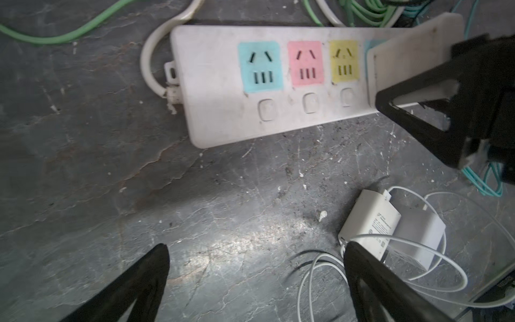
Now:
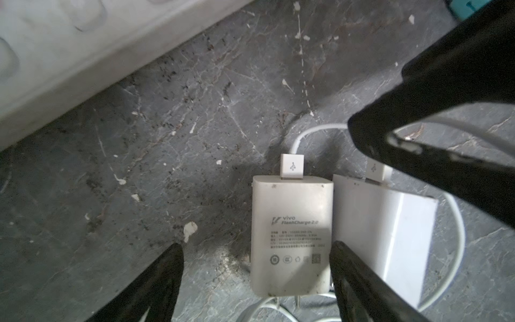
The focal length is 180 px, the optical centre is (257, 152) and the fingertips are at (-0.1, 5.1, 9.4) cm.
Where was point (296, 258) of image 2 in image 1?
[377, 238]
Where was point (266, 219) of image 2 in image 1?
[376, 212]
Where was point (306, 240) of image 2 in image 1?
[383, 232]
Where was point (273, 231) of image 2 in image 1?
[376, 219]
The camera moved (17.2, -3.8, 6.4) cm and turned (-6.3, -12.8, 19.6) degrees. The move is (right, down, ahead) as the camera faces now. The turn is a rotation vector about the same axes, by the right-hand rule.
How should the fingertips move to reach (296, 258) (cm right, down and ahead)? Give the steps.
Match in image 1: (377, 238)
Lens distortion: small
With the camera's turn undone = (377, 238) rotated by (6.3, 12.8, -19.6) degrees = (464, 171)
Shift in x = 464 − 296 = 168 px
Pixels from centre = 464 − 257 = 207 px
Depth = (focal length × move right − pixels from centre × move ahead) / shift = (180 × 17.2 − 207 × 6.4) / 168 = (3096 − 1324.8) / 168 = 1771.2 / 168 = 10.5 cm
Right of the camera ≈ 2.3 cm
Down from the camera ≈ 5.7 cm
Offset = (right, down, depth) − fingertips = (2.3, 5.7, 10.5) − (-0.1, 5.1, 9.4) = (2.4, 0.6, 1.1) cm
Would the fingertips close on that exact spot? maybe
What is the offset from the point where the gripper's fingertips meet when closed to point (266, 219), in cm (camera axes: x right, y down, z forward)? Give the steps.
Match in image 1: (376, 212)
Lens distortion: small
With the camera's turn undone = (376, 212) rotated by (6.3, 12.8, -19.6) degrees = (455, 143)
Shift in x = 455 − 266 = 189 px
Pixels from centre = 455 − 257 = 198 px
Depth = (focal length × move right − pixels from centre × move ahead) / shift = (180 × 17.2 − 198 × 6.4) / 189 = (3096 − 1267.2) / 189 = 1828.8 / 189 = 9.7 cm
Right of the camera ≈ 0.5 cm
Down from the camera ≈ 3.3 cm
Offset = (right, down, depth) − fingertips = (0.5, 3.3, 9.7) − (-0.1, 5.1, 9.4) = (0.6, -1.8, 0.3) cm
Would the fingertips close on that exact spot? maybe
